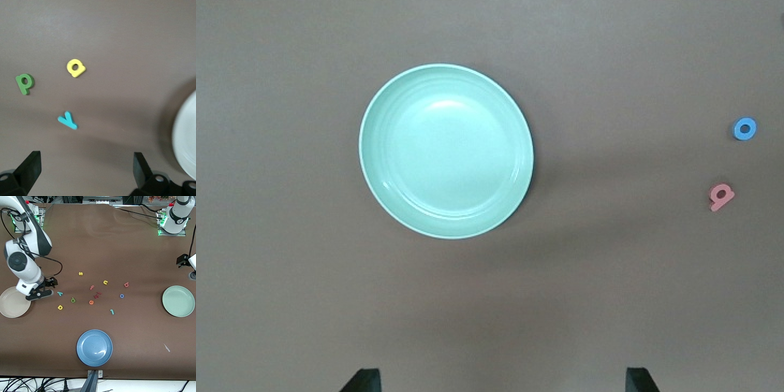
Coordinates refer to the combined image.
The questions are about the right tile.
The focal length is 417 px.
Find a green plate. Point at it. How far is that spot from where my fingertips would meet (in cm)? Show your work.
Where the fingertips would meet: pixel (504, 377), depth ≈ 16.4 cm
Green plate: pixel (447, 151), depth ≈ 48.5 cm
Forward = object depth - fingertip depth = 48.5 - 16.4 = 32.1 cm
Right of the fingertips ≈ -8.7 cm
Down from the fingertips ≈ -14.2 cm
Distance = √(forward² + right² + down²) = √(32.1² + (-8.7)² + (-14.2)²) = 36.2 cm
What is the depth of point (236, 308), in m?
0.561
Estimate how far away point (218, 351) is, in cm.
58.3
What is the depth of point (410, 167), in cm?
49.0
